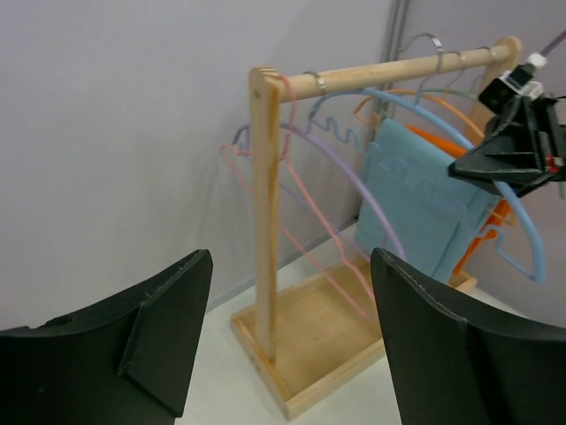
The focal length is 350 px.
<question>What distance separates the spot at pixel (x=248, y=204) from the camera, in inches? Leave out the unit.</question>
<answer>31.4</answer>
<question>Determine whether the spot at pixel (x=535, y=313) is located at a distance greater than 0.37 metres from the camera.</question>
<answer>yes</answer>
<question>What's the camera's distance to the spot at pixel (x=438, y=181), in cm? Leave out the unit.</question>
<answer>64.2</answer>
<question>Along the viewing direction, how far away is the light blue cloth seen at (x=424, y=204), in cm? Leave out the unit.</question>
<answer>67.2</answer>
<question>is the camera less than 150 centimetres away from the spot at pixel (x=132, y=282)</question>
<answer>yes</answer>
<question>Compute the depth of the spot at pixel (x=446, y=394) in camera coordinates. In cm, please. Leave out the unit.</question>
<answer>7.7</answer>
